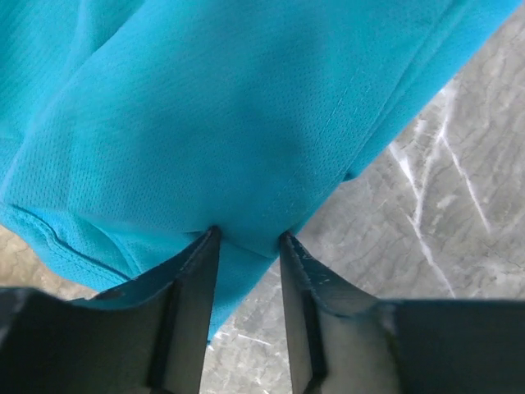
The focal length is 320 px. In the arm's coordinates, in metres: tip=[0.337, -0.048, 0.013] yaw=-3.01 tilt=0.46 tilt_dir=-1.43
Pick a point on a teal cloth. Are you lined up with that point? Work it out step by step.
Teal cloth: pixel (161, 119)
Spot straight below the gripper: (248, 237)
Error right in the image: about -0.033 m
Error up in the image: about 0.055 m
Image right, in the arm's axes = (cos(yaw), sin(yaw)) = (cos(-3.01), sin(-3.01)) = (-0.991, -0.131)
Image up, in the arm's axes = (-sin(yaw), cos(yaw)) = (0.131, -0.991)
Move = error right * image right + error up * image up = -0.033 * (-0.991, -0.131) + 0.055 * (0.131, -0.991) = (0.040, -0.050) m
Target = tip + move = (0.337, -0.048) + (0.040, -0.050) = (0.377, -0.098) m
Distance to move = sqrt(0.040^2 + (-0.050)^2) = 0.064 m
Lined up (within 0.02 m)? 0.064 >= 0.02, so no
